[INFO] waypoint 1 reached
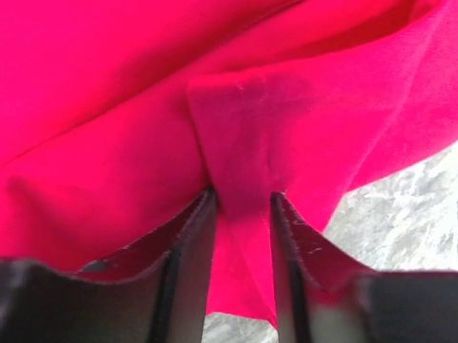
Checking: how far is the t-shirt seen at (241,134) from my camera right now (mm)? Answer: 139 millimeters
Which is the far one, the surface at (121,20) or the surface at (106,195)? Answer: the surface at (106,195)
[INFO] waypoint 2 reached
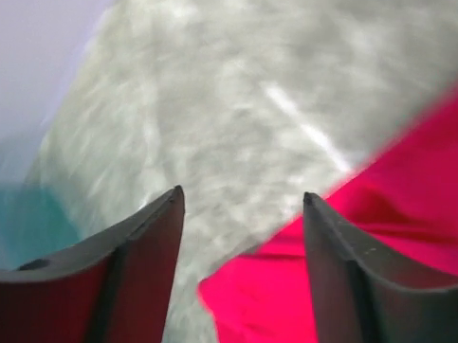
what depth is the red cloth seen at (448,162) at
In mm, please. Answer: 180 millimeters
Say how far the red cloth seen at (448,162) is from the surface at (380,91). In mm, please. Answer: 53 millimeters
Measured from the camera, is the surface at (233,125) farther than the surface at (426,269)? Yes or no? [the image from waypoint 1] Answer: no
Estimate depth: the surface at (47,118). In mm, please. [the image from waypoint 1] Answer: 120 millimeters
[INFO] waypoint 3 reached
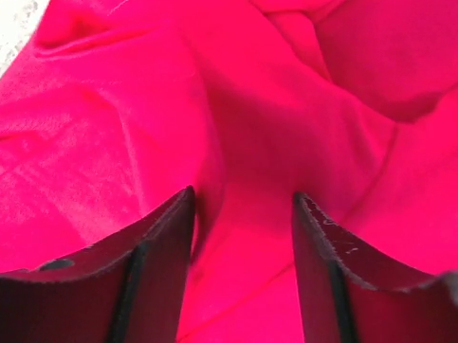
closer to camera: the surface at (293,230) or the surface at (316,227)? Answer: the surface at (316,227)
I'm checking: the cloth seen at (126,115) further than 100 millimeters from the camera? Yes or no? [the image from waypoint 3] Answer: yes
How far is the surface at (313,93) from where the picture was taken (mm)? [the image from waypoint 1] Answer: 135 millimeters
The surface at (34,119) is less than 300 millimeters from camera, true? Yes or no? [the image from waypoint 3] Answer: yes
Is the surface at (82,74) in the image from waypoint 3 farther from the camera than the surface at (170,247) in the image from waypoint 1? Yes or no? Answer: yes
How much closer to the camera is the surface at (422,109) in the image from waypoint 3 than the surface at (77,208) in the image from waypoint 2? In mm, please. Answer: 288 millimeters
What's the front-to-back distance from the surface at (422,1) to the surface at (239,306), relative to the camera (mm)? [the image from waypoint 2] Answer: 91 millimeters
